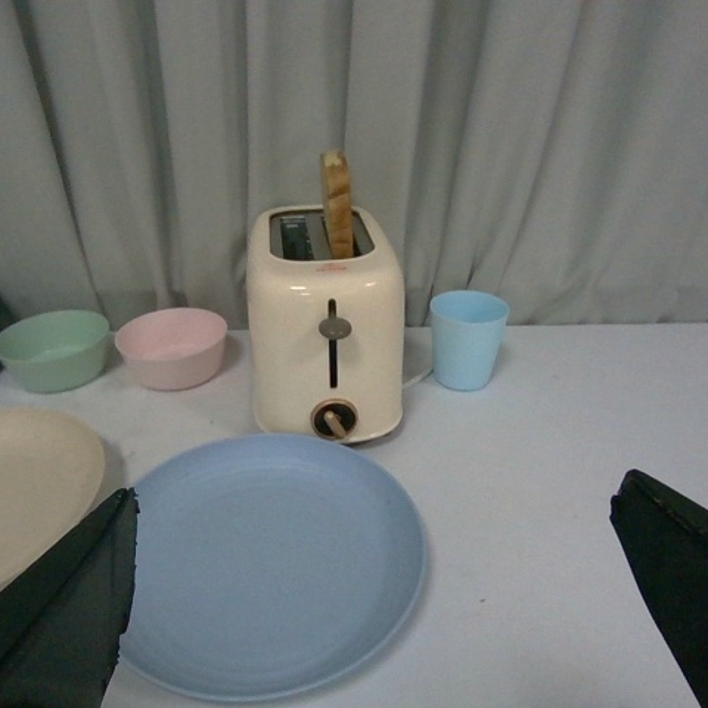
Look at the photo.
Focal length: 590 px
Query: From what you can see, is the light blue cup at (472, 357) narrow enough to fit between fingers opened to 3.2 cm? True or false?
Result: false
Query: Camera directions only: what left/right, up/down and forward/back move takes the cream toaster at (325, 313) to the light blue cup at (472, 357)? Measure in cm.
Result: right 14.8; down 3.3; forward 12.6
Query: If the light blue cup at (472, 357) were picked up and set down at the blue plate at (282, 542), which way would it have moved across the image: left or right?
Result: left
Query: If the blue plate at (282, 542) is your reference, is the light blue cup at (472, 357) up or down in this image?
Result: up
